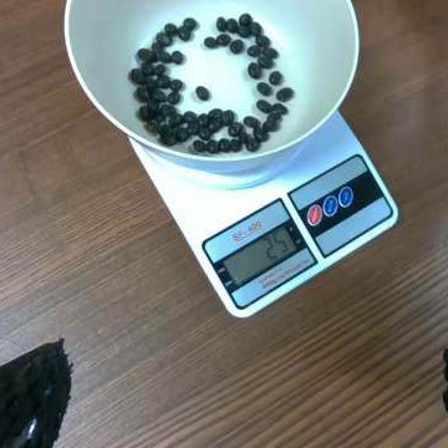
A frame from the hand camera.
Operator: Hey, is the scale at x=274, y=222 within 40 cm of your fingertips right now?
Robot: Yes
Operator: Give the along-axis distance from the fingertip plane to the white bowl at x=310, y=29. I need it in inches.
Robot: Counting only the direction the gripper points, the white bowl at x=310, y=29 is ahead of the jaw tips by 9.5 in.
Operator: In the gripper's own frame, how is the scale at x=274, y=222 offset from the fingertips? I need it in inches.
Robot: In the gripper's own frame, the offset from the fingertips to the scale at x=274, y=222 is 0.2 in right, 2.2 in down and 7.7 in forward.
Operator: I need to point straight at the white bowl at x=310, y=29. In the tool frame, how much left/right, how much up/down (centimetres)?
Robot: The in-plane displacement from the gripper axis to the white bowl at x=310, y=29 amounts to 3.1 cm right and 7.2 cm up.
